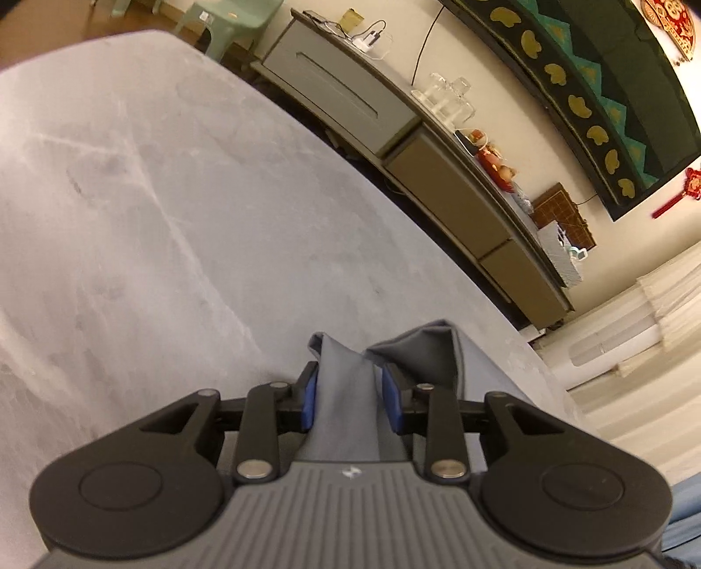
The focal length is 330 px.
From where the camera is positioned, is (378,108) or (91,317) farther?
(378,108)

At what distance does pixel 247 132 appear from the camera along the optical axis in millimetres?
237

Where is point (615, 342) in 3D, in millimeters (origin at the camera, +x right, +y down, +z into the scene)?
(1462, 236, 1372)

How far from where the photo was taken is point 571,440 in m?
0.06

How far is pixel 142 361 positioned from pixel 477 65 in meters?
1.54

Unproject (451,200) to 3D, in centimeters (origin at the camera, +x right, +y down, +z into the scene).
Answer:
(37.6, -37.4, 115.6)

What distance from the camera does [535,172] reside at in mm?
1324

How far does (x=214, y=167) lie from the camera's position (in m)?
0.20

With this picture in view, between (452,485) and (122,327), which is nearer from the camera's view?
(452,485)

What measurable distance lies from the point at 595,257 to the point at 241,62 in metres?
2.13

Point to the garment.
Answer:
[346,394]

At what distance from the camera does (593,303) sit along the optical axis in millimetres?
1706

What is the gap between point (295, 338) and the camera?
0.17 m

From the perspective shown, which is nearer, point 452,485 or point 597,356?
point 452,485

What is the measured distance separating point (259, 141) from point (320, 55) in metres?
1.01

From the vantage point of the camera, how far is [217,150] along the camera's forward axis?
20.4cm

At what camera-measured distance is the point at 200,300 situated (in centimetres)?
14.7

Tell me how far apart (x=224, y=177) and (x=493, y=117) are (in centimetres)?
145.0
